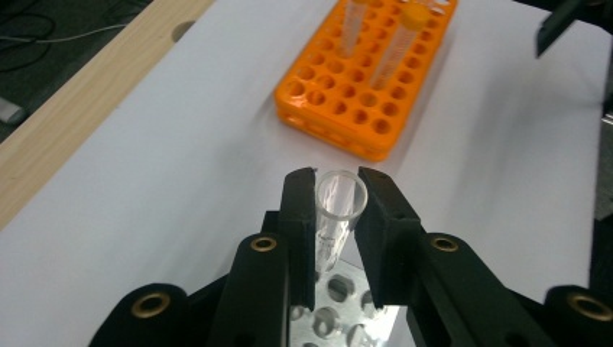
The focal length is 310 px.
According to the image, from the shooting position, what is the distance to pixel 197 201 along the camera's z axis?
30.2 centimetres

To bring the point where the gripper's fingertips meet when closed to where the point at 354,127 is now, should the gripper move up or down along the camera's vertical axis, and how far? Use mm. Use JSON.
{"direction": "up", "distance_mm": 48}

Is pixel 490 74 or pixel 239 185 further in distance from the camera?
pixel 490 74

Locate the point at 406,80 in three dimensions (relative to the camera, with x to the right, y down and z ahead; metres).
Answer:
(0.104, -0.095, 0.320)

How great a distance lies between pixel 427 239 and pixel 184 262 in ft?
0.832

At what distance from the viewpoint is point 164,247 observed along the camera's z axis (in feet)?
0.926

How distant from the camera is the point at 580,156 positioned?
1.108 ft

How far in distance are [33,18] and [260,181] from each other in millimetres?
1663

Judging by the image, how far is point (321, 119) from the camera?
0.291 meters

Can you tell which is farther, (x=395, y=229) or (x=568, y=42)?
(x=568, y=42)

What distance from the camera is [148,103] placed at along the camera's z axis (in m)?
0.348

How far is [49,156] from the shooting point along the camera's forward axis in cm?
34.1

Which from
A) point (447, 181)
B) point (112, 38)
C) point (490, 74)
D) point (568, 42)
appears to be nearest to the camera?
point (447, 181)

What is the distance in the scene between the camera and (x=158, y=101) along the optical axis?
0.349 meters

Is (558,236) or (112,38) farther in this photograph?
(112,38)

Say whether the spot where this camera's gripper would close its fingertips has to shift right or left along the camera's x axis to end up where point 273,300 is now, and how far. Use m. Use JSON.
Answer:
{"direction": "left", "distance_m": 0.016}

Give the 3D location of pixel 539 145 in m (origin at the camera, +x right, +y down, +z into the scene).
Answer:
(0.259, -0.030, 0.342)

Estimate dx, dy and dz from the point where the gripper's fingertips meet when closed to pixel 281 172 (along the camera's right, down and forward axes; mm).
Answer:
(-35, -7, 205)

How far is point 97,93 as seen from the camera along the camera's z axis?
1.239 ft

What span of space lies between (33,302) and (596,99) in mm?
618

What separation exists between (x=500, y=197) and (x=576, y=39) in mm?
275

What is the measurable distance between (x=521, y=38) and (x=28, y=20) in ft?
5.886

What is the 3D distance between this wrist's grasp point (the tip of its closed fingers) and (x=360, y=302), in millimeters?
118

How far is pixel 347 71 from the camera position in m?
0.313

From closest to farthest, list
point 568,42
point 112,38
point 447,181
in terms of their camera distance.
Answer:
1. point 447,181
2. point 568,42
3. point 112,38

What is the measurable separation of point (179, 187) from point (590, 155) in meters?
0.437

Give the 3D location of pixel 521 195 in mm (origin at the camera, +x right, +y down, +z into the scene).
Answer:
(220, 23, 316)
